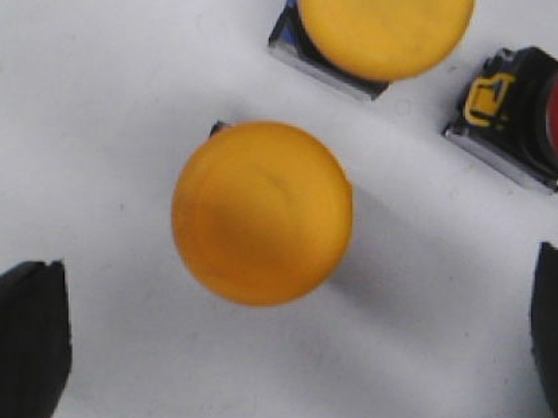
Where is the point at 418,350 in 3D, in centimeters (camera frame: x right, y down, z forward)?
(4.6, 4.6, 22.1)

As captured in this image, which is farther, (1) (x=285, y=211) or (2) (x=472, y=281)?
(2) (x=472, y=281)

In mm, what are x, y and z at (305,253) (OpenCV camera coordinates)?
(6, 9, 139)

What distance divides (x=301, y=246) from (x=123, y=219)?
9.0cm

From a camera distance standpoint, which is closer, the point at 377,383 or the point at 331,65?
the point at 331,65

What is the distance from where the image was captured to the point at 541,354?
0.102m

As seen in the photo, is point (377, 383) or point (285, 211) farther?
point (377, 383)

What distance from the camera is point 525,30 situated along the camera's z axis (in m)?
0.212

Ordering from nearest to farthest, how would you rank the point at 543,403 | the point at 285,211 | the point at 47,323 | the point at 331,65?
the point at 47,323 → the point at 285,211 → the point at 331,65 → the point at 543,403

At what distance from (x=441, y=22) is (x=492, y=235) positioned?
0.103 m

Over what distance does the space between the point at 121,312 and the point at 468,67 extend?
137 mm

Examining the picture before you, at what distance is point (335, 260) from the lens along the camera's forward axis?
0.141 meters

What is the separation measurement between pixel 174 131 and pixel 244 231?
0.081 metres

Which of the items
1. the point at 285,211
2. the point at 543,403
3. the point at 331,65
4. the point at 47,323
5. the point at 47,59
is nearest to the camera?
the point at 47,323

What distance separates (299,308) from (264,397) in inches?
1.19

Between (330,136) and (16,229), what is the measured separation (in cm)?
10.2

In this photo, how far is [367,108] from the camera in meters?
0.212

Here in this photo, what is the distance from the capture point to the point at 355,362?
0.220 m

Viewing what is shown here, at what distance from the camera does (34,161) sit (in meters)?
0.207

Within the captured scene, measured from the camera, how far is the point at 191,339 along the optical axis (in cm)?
21.6

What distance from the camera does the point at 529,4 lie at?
8.31 inches

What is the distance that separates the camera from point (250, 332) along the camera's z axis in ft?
0.712

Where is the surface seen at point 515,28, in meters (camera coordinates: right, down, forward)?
(0.078, -0.059, 0.212)
